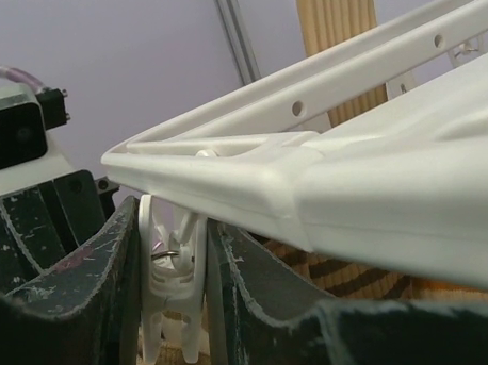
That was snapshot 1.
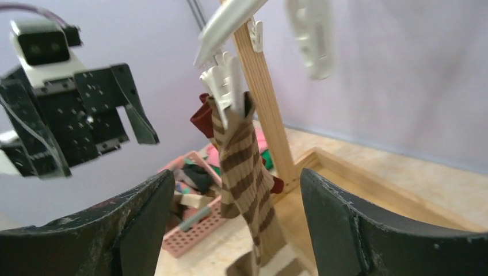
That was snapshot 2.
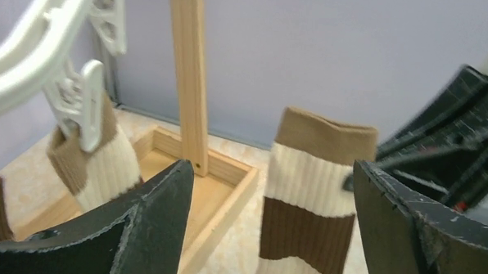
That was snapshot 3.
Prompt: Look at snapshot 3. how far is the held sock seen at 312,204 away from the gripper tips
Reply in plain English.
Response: 113 mm.

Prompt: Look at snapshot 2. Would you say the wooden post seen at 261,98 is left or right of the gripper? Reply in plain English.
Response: Confirmed: right.

